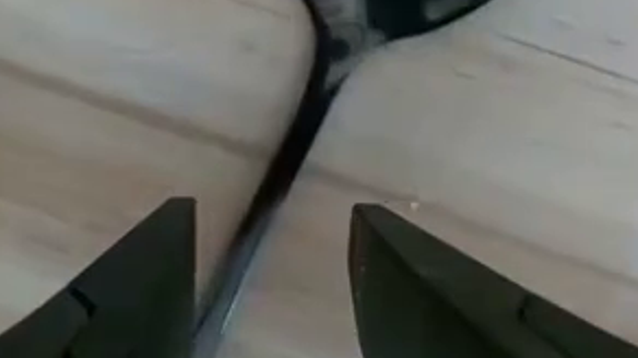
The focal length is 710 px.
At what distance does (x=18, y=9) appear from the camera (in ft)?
0.350

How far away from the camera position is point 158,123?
0.114 meters

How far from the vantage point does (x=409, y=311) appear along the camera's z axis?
0.274 feet

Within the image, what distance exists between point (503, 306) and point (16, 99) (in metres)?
0.081

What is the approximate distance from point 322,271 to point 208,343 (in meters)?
0.025

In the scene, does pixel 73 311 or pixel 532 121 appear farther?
pixel 532 121

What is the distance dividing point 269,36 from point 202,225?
0.034 m

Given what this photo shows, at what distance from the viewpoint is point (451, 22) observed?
0.112 meters

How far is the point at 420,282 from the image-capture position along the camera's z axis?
8.0cm

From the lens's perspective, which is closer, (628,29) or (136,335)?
(136,335)

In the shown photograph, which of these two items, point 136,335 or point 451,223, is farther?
point 451,223

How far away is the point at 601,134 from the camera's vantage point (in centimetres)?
12.0

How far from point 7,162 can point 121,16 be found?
0.032 meters

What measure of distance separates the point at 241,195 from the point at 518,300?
55 mm

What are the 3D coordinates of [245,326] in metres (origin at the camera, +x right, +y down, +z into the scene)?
(-0.013, 0.026, 0.128)

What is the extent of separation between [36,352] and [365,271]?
4.7 cm

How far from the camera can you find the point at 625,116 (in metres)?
0.119

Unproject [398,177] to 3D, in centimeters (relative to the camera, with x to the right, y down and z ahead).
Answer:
(1.3, 0.0, 12.0)

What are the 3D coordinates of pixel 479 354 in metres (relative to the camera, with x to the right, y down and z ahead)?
(0.014, 0.016, 0.069)

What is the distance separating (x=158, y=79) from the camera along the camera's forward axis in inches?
4.40

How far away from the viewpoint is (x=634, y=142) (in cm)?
12.1
